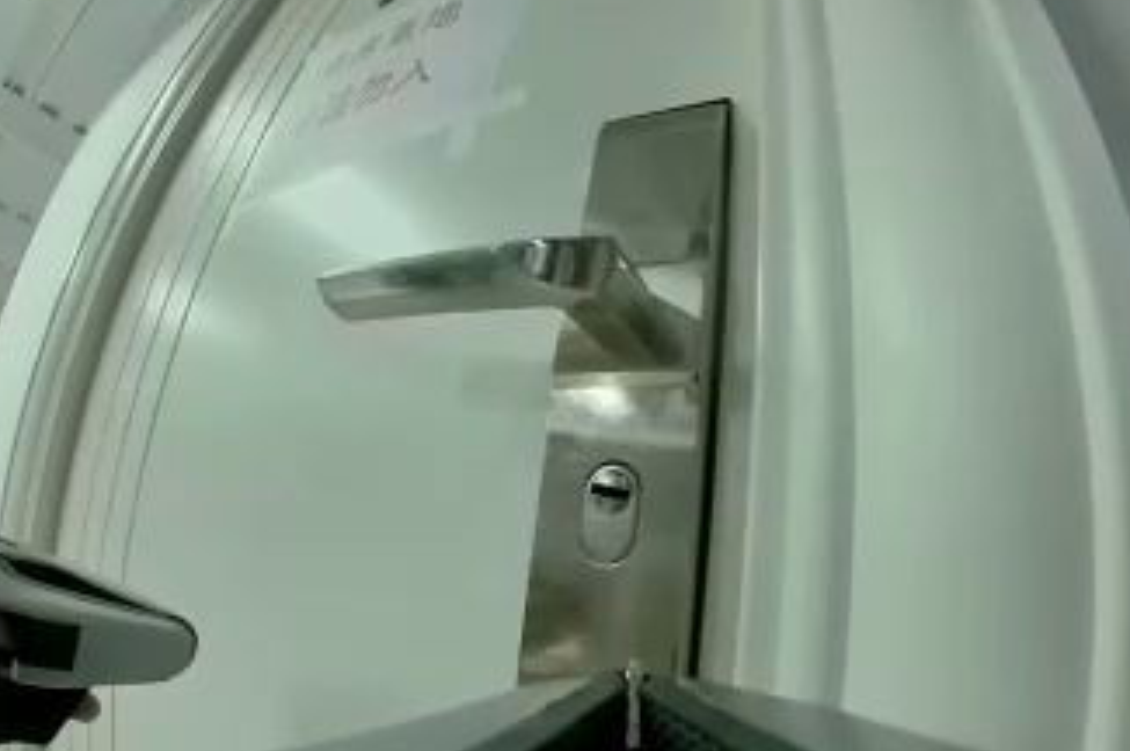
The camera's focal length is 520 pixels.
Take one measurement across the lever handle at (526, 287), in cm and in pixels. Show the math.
Real span ≈ 12.3 cm
Edge pixels: (381, 263), (683, 313)
Span in pixels = sqrt((683 - 381)^2 + (313 - 263)^2) = 306 px
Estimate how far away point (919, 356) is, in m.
0.144
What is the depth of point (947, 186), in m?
0.148
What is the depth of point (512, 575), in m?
0.217
